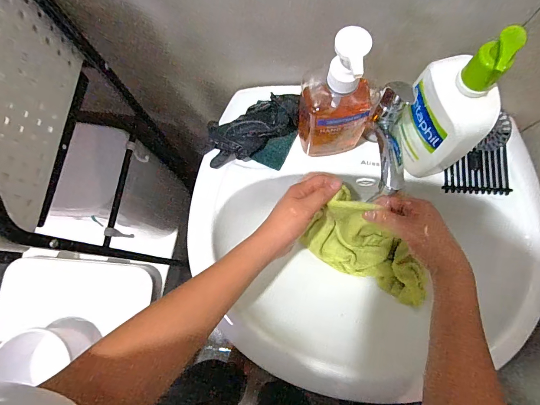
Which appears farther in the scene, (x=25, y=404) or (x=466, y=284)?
(x=466, y=284)

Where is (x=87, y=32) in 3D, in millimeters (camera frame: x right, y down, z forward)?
(-222, -208, 395)

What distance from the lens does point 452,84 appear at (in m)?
0.297

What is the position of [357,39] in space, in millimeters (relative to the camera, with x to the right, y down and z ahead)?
(73, -134, 253)

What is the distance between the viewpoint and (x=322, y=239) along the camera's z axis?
46.7cm

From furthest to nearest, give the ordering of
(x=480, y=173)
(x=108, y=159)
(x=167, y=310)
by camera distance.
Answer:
1. (x=108, y=159)
2. (x=480, y=173)
3. (x=167, y=310)

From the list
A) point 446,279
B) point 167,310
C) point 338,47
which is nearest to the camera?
point 338,47

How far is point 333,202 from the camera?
381 millimetres

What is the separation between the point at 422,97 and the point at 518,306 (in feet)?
0.961

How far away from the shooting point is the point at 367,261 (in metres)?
0.475

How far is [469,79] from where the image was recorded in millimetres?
276

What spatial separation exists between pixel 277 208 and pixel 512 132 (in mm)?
350

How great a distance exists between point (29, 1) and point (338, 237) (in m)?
0.456

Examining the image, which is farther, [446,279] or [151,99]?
[151,99]

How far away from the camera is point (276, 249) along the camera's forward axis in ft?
1.164

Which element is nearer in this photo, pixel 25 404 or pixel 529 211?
pixel 25 404

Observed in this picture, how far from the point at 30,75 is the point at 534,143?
66.8 cm

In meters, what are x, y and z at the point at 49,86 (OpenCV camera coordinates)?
(-0.245, -0.129, 0.361)

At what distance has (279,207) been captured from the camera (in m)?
0.371

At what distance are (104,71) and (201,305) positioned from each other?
341 mm

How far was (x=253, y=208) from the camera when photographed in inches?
17.21

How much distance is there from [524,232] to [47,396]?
0.512 meters

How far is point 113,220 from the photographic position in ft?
1.617
